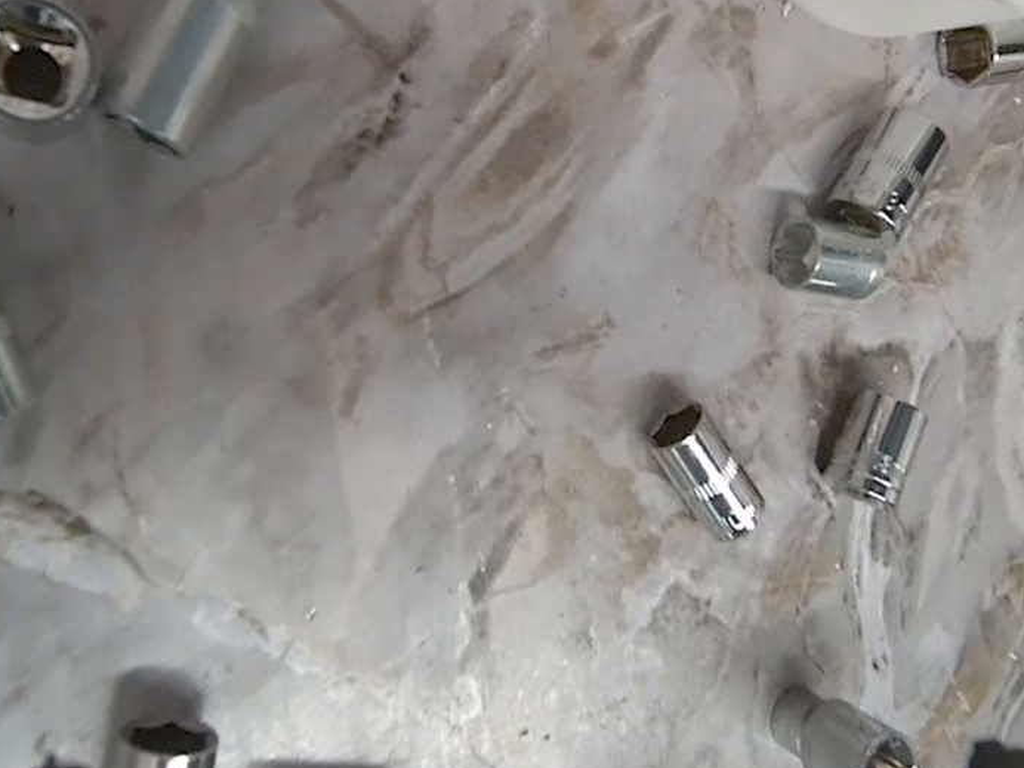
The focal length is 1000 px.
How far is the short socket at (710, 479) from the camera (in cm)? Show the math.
True span ≈ 2.7 cm
Opposite edges: (666, 416), (748, 533)
Span in the image = √((748 - 666)² + (533 - 416)²) = 143 px
Distance from the camera = focal length × true span / span in the image = 1000 × 2.7 / 143 = 18.9 cm
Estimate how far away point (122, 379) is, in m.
0.162
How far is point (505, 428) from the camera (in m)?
0.192
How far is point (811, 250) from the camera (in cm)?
21.1
